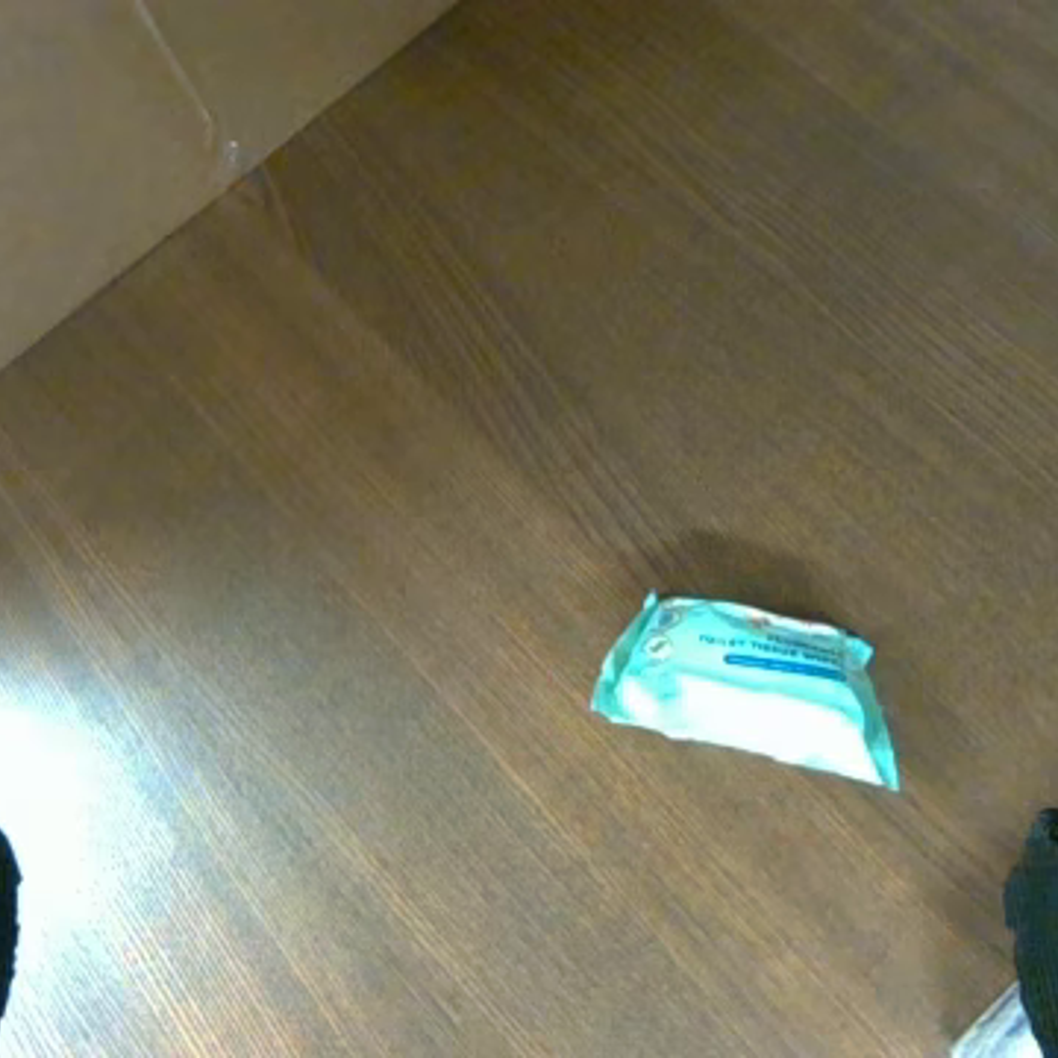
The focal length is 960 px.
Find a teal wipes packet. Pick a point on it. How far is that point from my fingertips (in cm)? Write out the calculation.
Where the fingertips would meet: at (539, 870), depth ≈ 9.5 cm
Teal wipes packet: at (739, 677), depth ≈ 39.0 cm
Forward = object depth - fingertip depth = 39.0 - 9.5 = 29.5 cm
Right of the fingertips ≈ 7.8 cm
Down from the fingertips ≈ 2.6 cm
Straight-line distance = sqrt(forward^2 + right^2 + down^2) = sqrt(29.5^2 + 7.8^2 + 2.6^2) = 30.6 cm
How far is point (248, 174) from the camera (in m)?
0.547
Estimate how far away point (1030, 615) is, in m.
0.432
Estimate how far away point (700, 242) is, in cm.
50.5
